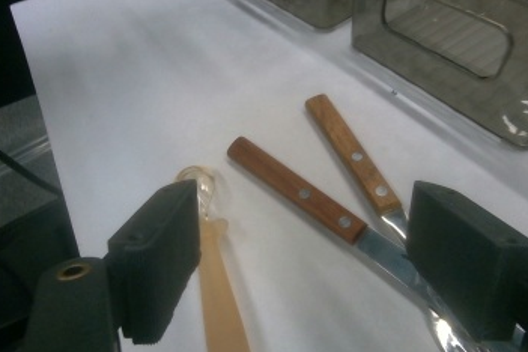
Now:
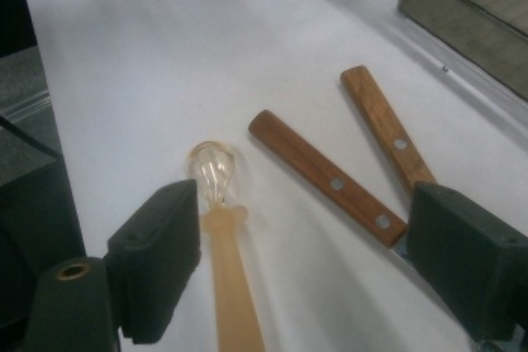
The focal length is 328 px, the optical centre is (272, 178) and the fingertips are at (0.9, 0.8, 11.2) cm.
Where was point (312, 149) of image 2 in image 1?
[282, 167]
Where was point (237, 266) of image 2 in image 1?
[220, 271]
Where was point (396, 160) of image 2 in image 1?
[354, 170]
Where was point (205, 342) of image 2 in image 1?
[193, 342]
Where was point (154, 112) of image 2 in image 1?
[143, 144]
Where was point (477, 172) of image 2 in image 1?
[425, 175]
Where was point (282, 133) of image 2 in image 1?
[255, 154]
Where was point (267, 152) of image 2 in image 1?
[243, 172]
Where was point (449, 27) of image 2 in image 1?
[394, 59]
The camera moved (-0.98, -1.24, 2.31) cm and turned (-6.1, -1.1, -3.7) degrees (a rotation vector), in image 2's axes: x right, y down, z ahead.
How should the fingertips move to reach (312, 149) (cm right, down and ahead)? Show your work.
Same point in image 1: (282, 167)
Lens distortion: small
Corrected for the turn = (282, 167) rotated by (6.1, 1.1, 3.7) degrees = (290, 133)
Parallax in x = 290 - 312 = -22 px
Pixels from centre = 290 - 272 = 18 px
Depth = (focal length * move right - pixels from centre * move ahead) / parallax = (328 * (-0.98) - 18 * 2.31) / (-22) = (-321.44 - 41.58) / (-22) = -363.02 / (-22) = 16.5 cm
Right of the camera = (x - centre x) * depth / focal length = (312 - 272) * 16.5 / 328 = 2.0 cm
Down from the camera = (y - centre y) * depth / focal length = (149 - 178) * 16.5 / 328 = -1.5 cm
From the fingertips = (right, down, depth) - fingertips = (2.0, -1.5, 16.5) - (0.9, 0.8, 11.2) = (1.1, -2.3, 5.3) cm
Would closing now pinch that exact spot? no
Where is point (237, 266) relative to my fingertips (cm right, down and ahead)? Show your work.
Same point in image 1: (220, 271)
Lens distortion: small
Corrected for the turn = (220, 271) rotated by (6.1, 1.1, 3.7) degrees = (223, 231)
Parallax in y = 231 - 266 = -35 px
Pixels from centre = 231 - 178 = 53 px
Depth = (focal length * move down - pixels from centre * move ahead) / parallax = (328 * (-1.24) - 53 * 2.31) / (-35) = (-406.72 - 122.43) / (-35) = -529.15 / (-35) = 15.1 cm
Right of the camera = (x - centre x) * depth / focal length = (237 - 272) * 15.1 / 328 = -1.6 cm
Down from the camera = (y - centre y) * depth / focal length = (266 - 178) * 15.1 / 328 = 4.1 cm
From the fingertips = (right, down, depth) - fingertips = (-1.6, 4.1, 15.1) - (0.9, 0.8, 11.2) = (-2.5, 3.3, 3.9) cm
Would closing now pinch that exact spot? no
